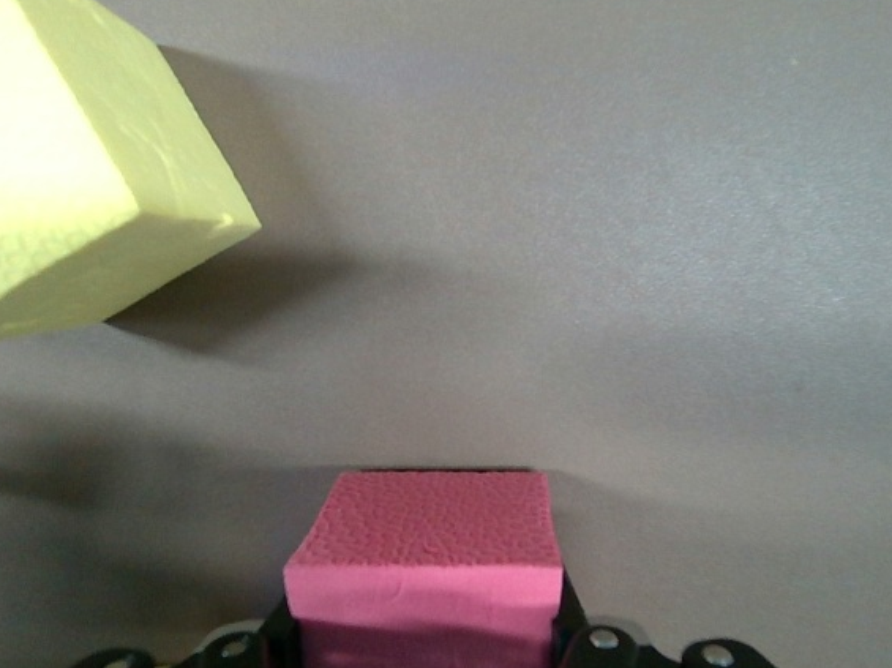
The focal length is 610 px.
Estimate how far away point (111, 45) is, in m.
0.14
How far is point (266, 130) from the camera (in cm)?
17.3
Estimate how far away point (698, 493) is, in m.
0.19
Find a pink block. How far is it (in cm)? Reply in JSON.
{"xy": [425, 577], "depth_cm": 12.1}
